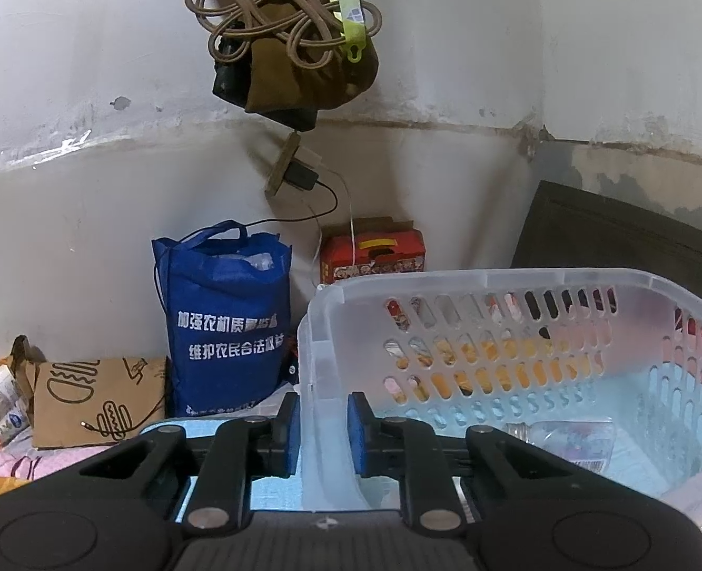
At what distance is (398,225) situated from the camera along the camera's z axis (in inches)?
38.40

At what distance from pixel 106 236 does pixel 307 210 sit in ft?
1.399

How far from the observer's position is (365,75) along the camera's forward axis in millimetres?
583

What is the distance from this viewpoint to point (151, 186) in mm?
671

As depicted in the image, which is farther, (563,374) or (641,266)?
(641,266)

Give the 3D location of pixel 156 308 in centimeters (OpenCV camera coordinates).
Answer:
(-40.5, 4.3, 74.9)

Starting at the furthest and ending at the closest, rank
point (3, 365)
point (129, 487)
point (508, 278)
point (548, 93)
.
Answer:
point (548, 93)
point (3, 365)
point (508, 278)
point (129, 487)

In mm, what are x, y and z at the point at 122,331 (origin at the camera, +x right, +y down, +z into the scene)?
(-480, 92, 727)

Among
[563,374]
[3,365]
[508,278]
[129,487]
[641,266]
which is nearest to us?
[129,487]

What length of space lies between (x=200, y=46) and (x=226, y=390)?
2.222 ft

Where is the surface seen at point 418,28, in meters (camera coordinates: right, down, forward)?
(0.176, -0.638, 0.813)

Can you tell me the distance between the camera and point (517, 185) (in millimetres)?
1127

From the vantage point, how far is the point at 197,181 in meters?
0.712

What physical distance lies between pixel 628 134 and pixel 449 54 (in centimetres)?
54.3

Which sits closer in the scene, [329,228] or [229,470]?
[229,470]

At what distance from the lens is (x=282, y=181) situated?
76.8 cm

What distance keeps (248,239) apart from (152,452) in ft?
2.372

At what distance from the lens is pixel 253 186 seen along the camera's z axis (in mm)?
770

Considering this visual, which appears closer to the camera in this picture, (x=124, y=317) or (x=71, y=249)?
(x=71, y=249)

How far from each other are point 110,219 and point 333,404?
2.304ft

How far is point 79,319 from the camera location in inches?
26.40

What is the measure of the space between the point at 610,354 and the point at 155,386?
76.2 centimetres

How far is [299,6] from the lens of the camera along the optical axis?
0.480 m
